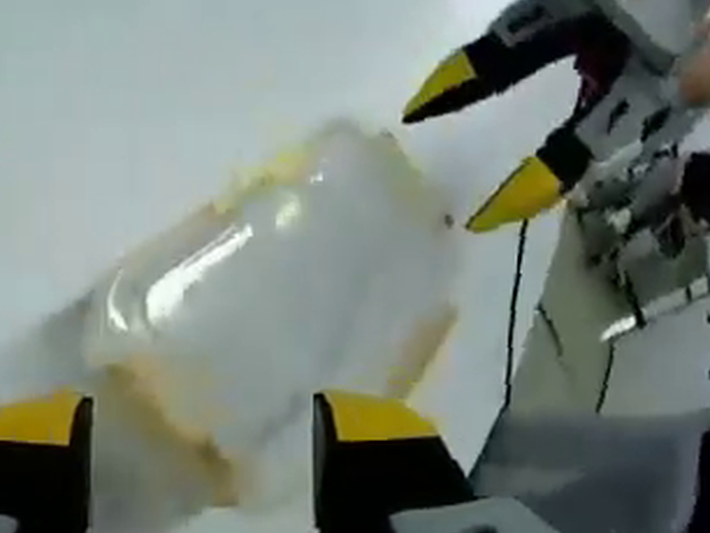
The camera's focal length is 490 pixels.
camera range to the spot at (469,332)	15 inches
distance camera to the spot at (96,114)	9 inches
distance from camera to the spot at (54,441)	3 inches
depth to the spot at (38,311)	7 inches
